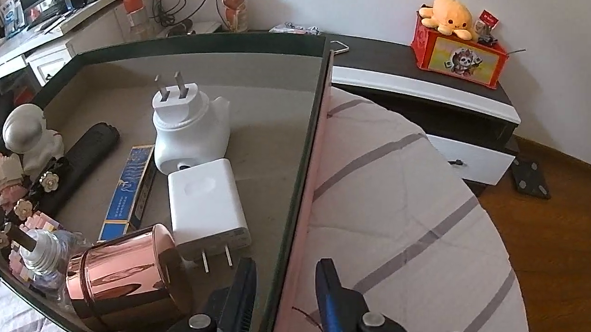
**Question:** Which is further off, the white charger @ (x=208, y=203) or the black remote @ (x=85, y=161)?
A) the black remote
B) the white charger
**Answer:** A)

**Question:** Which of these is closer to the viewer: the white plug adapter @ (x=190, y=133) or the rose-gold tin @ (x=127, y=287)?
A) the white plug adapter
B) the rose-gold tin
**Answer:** B)

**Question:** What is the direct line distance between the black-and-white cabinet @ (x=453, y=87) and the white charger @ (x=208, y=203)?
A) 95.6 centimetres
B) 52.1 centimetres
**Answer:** A)

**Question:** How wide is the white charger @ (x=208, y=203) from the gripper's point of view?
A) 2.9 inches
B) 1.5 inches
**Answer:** B)

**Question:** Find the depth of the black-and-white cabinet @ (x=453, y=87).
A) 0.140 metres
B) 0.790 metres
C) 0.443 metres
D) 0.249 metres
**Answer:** B)

